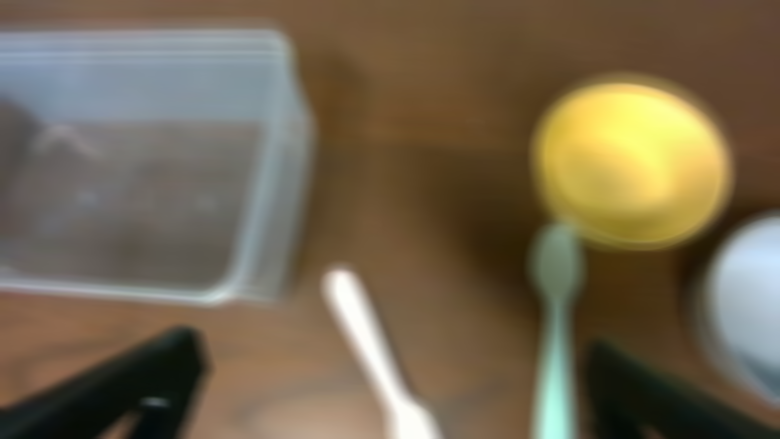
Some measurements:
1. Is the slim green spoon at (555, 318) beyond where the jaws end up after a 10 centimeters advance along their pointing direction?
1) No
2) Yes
2
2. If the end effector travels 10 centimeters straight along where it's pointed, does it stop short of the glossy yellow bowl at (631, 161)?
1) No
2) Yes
2
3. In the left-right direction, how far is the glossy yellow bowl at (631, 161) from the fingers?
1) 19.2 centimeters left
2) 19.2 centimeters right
2
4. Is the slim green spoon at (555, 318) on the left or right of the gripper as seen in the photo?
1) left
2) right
2
